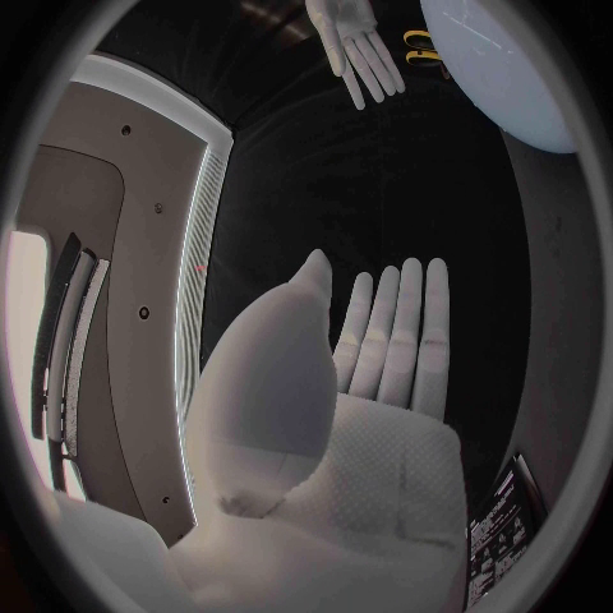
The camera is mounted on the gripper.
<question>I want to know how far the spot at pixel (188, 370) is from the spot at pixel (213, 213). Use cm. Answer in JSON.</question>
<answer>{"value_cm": 108}</answer>
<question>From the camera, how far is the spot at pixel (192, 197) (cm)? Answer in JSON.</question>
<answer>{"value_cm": 109}</answer>
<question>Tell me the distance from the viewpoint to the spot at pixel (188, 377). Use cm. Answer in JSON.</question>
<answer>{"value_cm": 118}</answer>
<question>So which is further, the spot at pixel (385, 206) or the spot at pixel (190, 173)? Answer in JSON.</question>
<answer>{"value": "spot at pixel (190, 173)"}</answer>
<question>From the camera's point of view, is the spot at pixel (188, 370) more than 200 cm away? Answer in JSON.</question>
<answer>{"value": false}</answer>
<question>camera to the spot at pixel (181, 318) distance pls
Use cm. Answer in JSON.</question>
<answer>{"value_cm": 114}</answer>
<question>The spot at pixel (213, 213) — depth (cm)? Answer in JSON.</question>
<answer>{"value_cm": 127}</answer>
